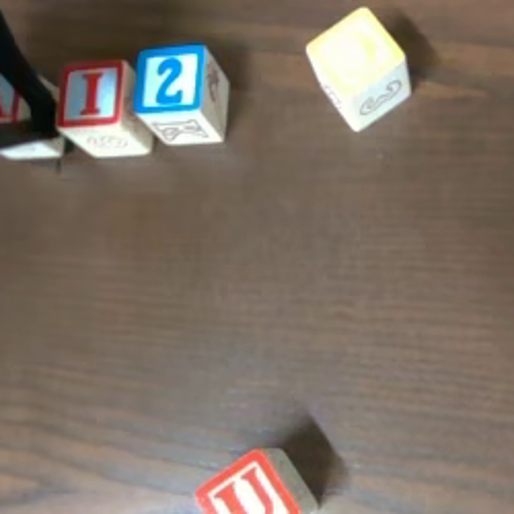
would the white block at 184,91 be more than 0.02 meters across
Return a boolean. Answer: True
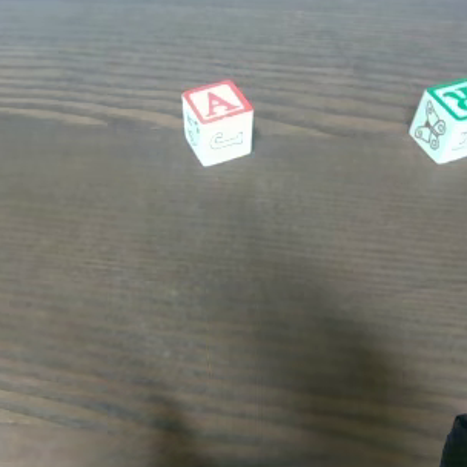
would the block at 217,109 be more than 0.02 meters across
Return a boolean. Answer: True
